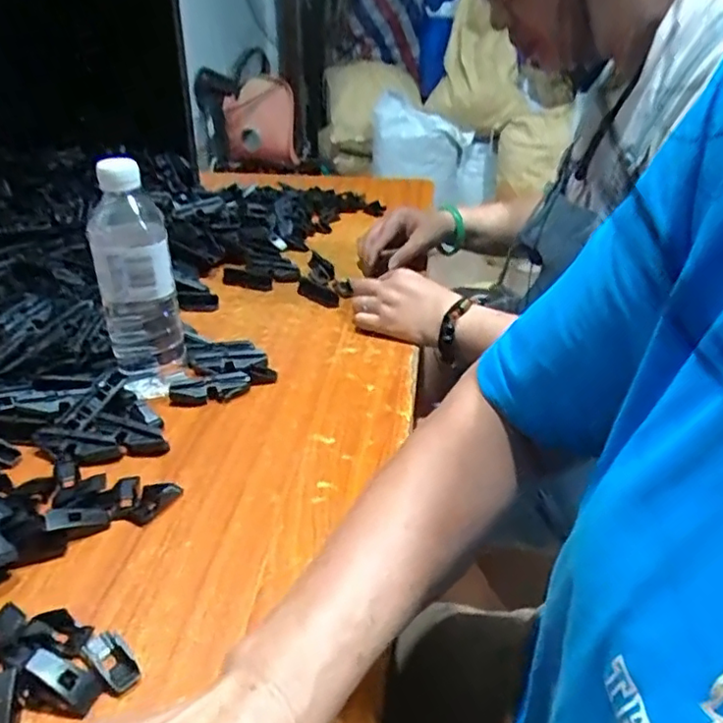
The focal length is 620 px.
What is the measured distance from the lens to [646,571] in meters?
0.22

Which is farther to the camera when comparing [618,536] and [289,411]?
[289,411]

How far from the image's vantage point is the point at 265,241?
37.41 inches

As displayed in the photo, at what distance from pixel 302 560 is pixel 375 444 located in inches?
5.52

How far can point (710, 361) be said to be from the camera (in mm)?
226

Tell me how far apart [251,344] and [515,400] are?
374mm

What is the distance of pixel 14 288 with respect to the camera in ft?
2.49

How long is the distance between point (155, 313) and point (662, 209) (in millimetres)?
435

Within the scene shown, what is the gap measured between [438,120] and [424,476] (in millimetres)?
2714

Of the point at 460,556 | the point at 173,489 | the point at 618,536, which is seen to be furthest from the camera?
the point at 173,489

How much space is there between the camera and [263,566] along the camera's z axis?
41.4 centimetres

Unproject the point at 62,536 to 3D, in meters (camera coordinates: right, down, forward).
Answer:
(-0.206, 0.121, 0.427)

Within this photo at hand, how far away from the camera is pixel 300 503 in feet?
1.53

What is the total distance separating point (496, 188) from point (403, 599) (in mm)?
2689

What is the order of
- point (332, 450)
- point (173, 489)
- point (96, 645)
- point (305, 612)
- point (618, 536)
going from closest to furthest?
point (618, 536) < point (305, 612) < point (96, 645) < point (173, 489) < point (332, 450)

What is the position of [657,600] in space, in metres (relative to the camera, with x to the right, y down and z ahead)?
(0.104, 0.084, 0.217)

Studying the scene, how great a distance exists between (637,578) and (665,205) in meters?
0.15

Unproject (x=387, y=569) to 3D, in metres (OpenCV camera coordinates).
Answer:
(0.012, 0.099, 0.295)

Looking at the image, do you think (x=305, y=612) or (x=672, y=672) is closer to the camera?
(x=672, y=672)

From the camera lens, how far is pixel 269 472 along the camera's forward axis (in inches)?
19.68

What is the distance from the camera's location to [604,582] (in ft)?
0.79

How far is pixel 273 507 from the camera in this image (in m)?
0.47
